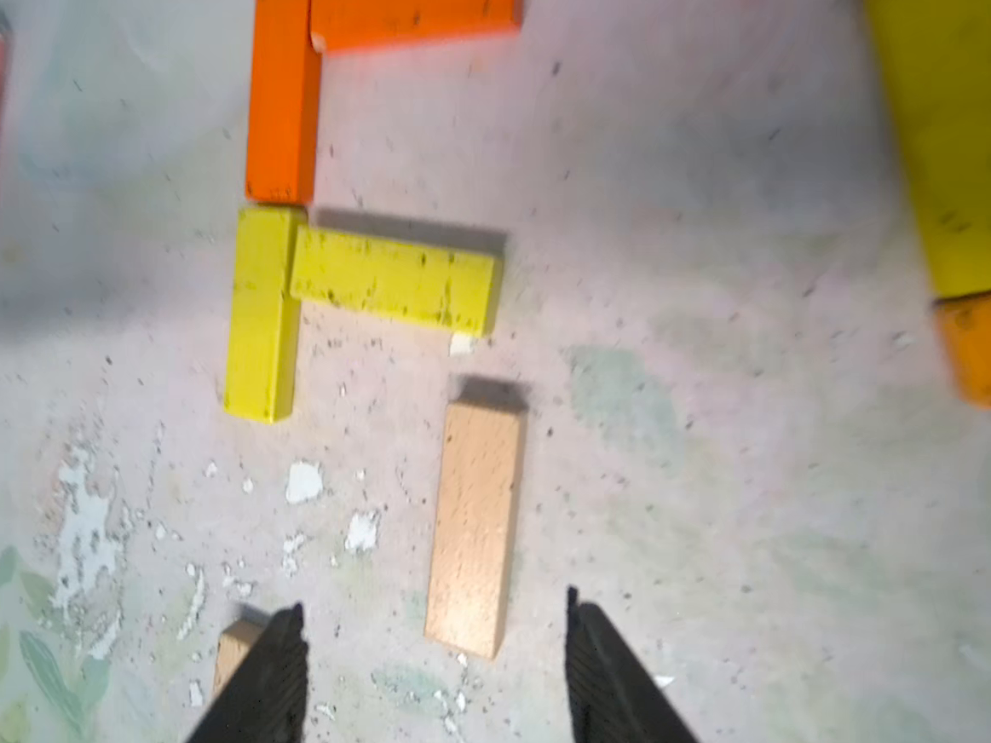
if the hand moves 7 cm straight ahead, does it still fall short of the yellow block at pixel (422, 285)
yes

I need the approach-axis distance from the fingertips to the tan plank at pixel (484, 434). (in cm)
11.3

What is the lateral distance, with direction, from the gripper tips to the tan plank at pixel (484, 434)? (in cm) Count right as positive.
2.4

